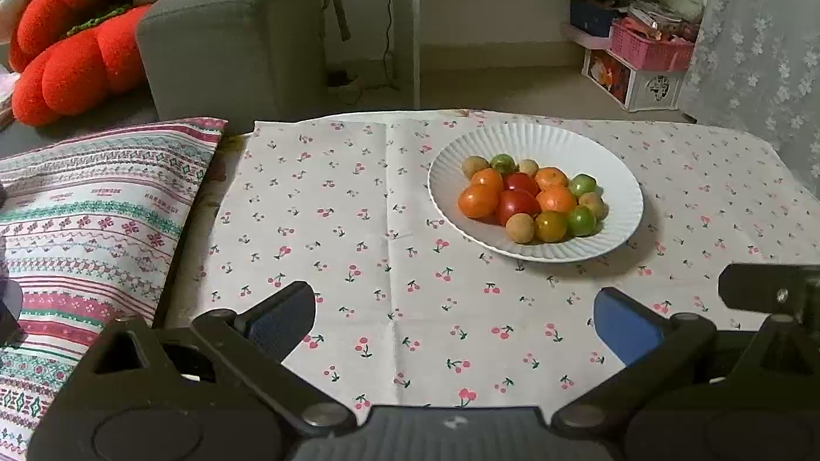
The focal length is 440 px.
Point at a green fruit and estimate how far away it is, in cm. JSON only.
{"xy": [583, 222], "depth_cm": 37.3}
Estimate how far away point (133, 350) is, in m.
0.071
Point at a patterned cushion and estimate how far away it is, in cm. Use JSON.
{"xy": [95, 211], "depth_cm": 31.2}
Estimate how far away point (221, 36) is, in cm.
45.6
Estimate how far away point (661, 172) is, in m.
0.510
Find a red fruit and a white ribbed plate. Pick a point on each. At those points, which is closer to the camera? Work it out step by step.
Red fruit: at (512, 203), depth ≈ 38.8 cm
White ribbed plate: at (550, 145), depth ≈ 48.9 cm
Depths: 38.8 < 48.9
Closer to the camera: red fruit
